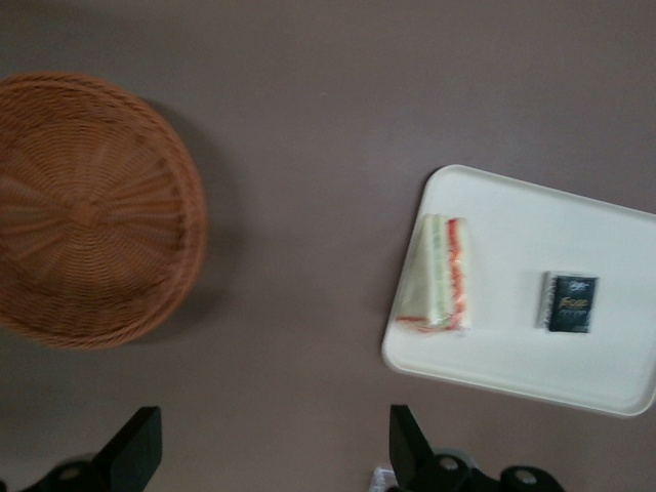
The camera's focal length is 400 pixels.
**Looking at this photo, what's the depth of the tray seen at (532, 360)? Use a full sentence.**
In this image, the depth of the tray seen at (532, 360) is roughly 0.519 meters.

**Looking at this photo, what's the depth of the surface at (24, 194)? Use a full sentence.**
In this image, the depth of the surface at (24, 194) is roughly 0.453 meters.

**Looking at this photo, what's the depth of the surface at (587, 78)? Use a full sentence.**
In this image, the depth of the surface at (587, 78) is roughly 0.472 meters.

